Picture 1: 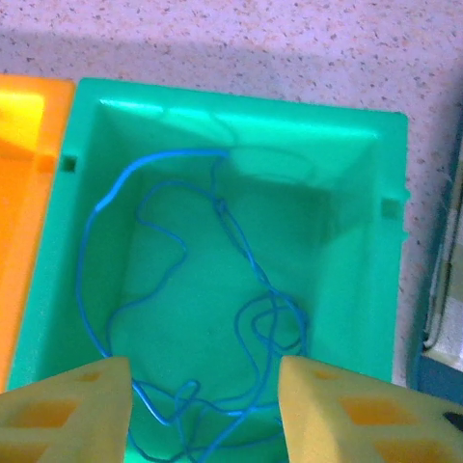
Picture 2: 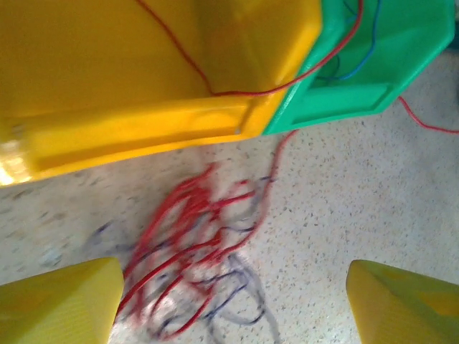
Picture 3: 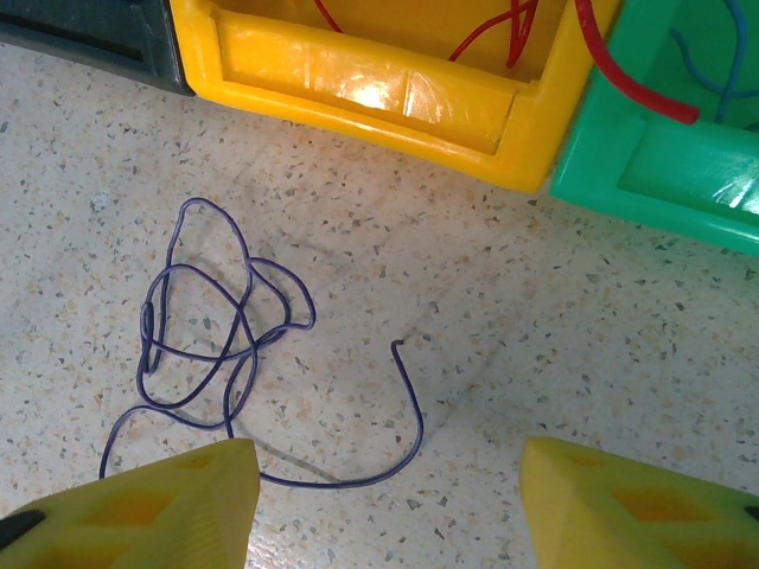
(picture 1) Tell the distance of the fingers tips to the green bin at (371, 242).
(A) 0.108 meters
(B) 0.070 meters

(B) 0.070 meters

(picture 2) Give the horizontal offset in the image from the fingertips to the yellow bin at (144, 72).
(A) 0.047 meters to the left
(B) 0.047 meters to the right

(A) 0.047 meters to the left

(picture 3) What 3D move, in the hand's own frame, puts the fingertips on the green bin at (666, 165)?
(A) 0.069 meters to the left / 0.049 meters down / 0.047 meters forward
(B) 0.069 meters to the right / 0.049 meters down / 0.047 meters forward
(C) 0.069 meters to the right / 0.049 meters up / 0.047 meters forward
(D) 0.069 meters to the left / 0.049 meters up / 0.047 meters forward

(C) 0.069 meters to the right / 0.049 meters up / 0.047 meters forward

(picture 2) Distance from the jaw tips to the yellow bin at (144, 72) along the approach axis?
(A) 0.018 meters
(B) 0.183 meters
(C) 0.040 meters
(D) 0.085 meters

(D) 0.085 meters

